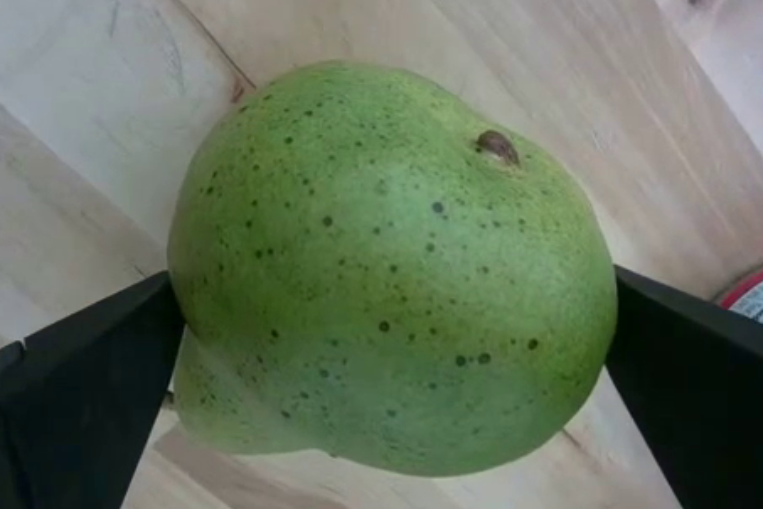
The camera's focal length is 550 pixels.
Planning a pinch grasp: is the speckled green pear narrower than the 6 cm finger gap?
nope
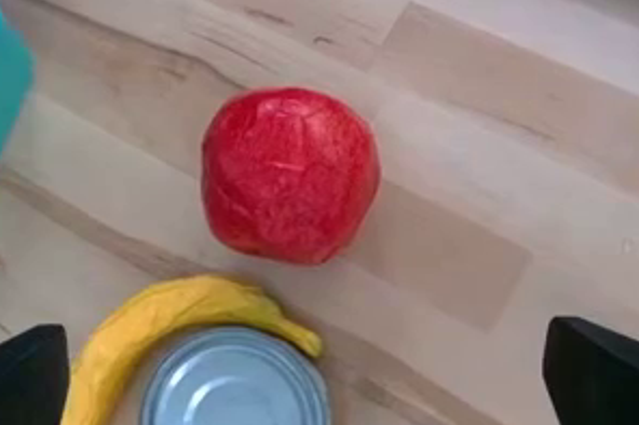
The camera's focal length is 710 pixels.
Planning a pinch grasp: is the red fruit narrower than the 5 cm finger gap?
nope
